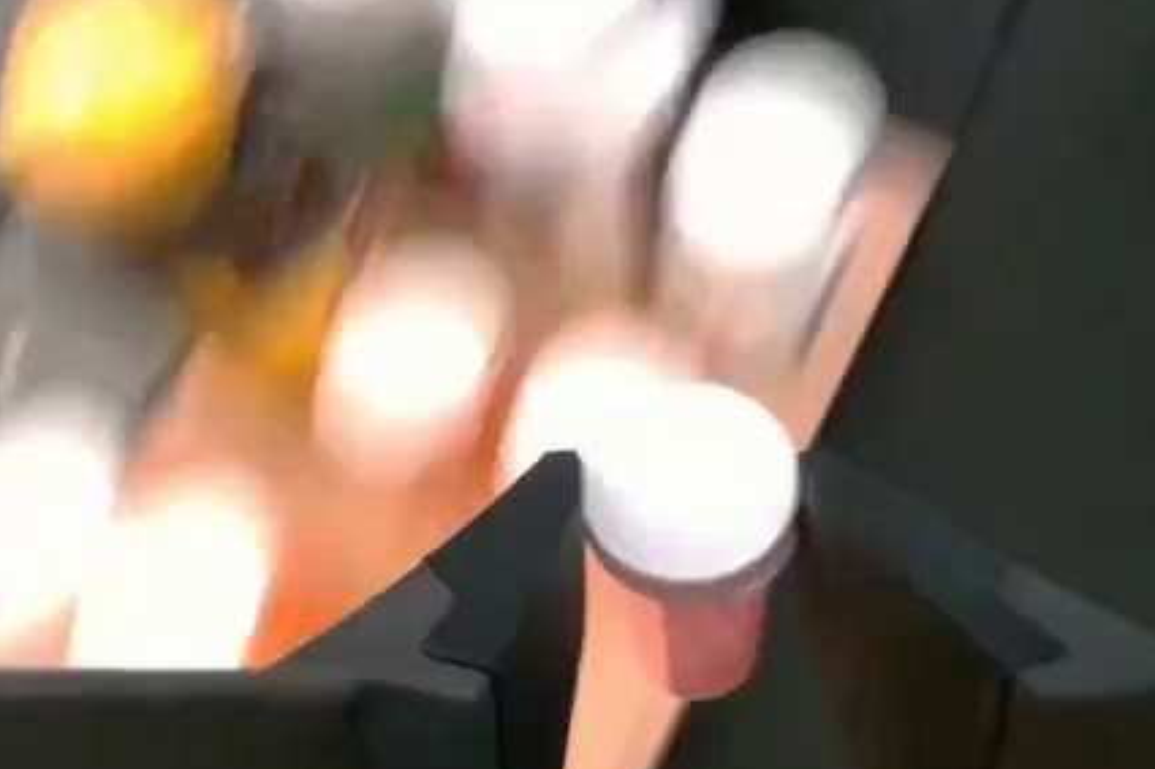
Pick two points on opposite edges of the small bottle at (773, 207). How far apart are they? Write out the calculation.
Physical size ≈ 4.9 cm
Opposite edges: (665, 179), (852, 229)
Size in pixels = sqrt((852 - 665)^2 + (229 - 179)^2) = 194 px
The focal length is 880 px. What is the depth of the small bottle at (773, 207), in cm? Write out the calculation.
Depth = focal length * physical size / size in pixels = 880 * 4.9 / 194 = 22.2 cm
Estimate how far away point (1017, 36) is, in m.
0.412
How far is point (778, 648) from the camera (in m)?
0.298
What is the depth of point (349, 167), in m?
0.232
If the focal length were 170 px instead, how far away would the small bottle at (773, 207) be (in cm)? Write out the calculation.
Depth = focal length * physical size / size in pixels = 170 * 4.9 / 194 = 4.3 cm
